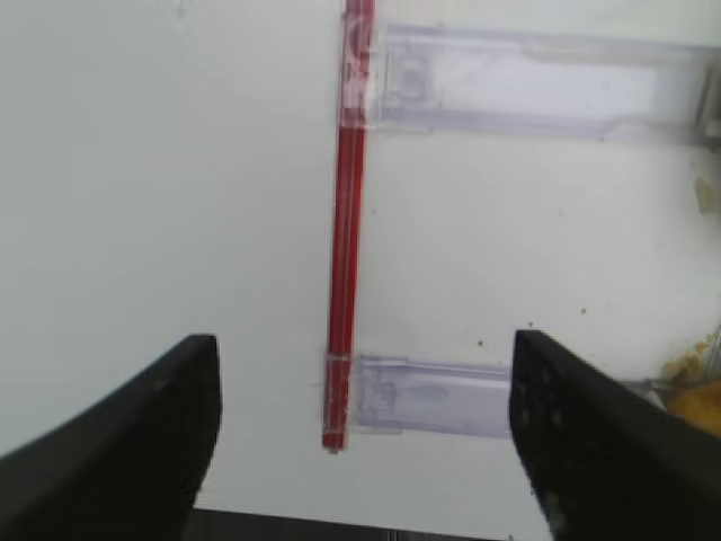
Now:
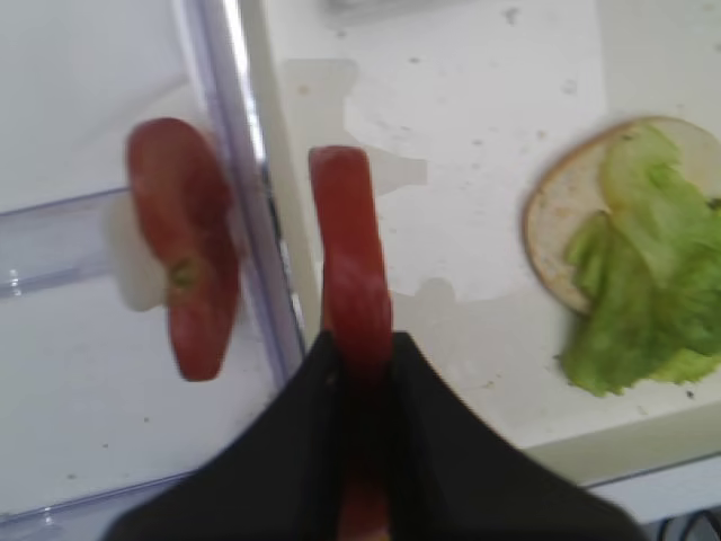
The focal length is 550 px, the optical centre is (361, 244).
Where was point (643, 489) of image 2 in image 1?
out of view
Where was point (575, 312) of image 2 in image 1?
out of view
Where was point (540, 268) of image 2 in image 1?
out of view
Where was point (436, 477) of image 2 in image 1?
on the gripper
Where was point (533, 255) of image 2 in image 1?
out of view
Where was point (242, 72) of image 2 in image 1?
out of view
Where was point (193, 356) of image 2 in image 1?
out of view
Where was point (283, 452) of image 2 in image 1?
on the gripper
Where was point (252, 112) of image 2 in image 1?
out of view
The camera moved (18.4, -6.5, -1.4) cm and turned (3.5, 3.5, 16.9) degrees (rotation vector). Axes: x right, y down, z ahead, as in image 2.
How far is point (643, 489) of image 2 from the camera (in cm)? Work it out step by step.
In image 1: out of view, so can't triangulate
Depth ≈ 29.5 cm
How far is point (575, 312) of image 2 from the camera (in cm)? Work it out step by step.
In image 1: out of view, so can't triangulate
Depth ≈ 25.7 cm
